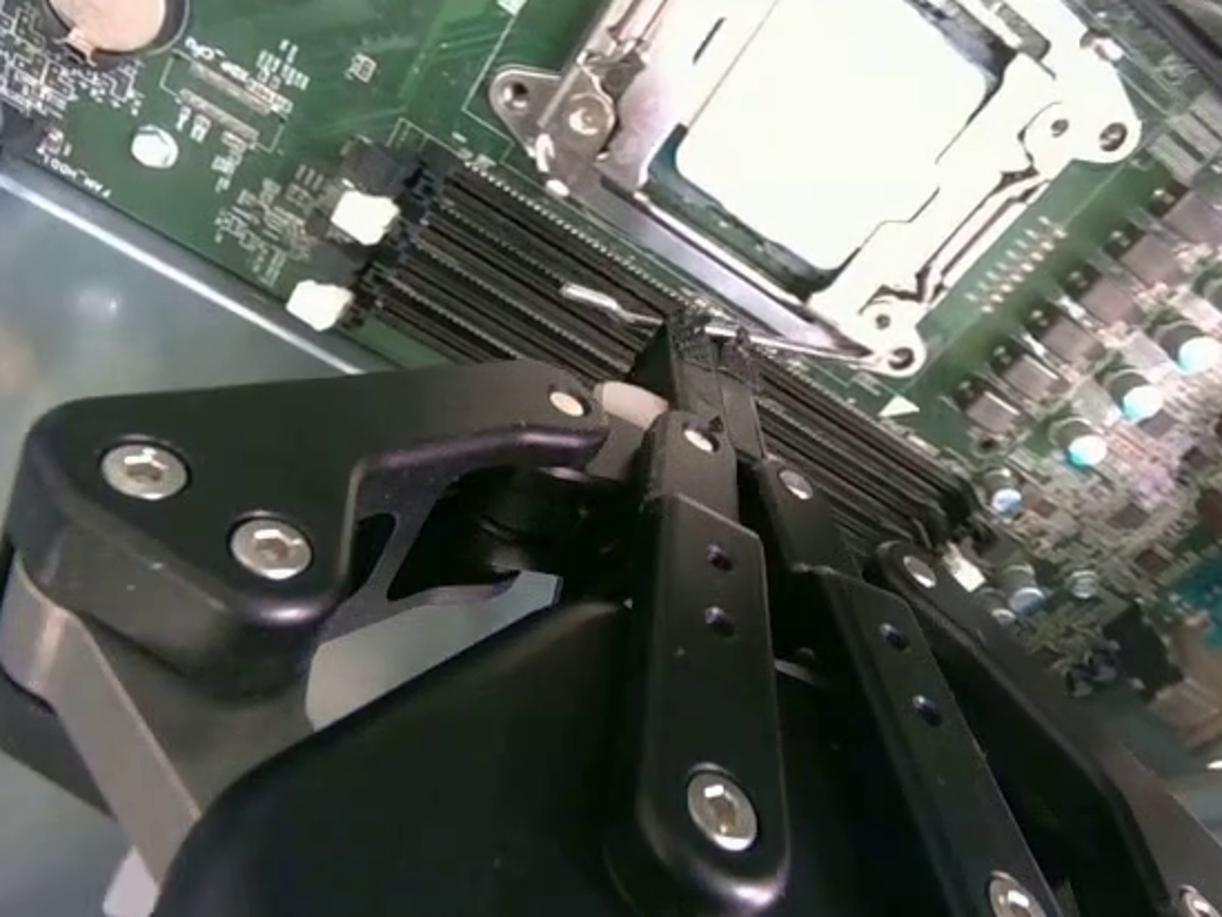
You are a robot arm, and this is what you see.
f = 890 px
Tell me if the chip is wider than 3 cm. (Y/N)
Y
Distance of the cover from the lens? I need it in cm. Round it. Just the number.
15
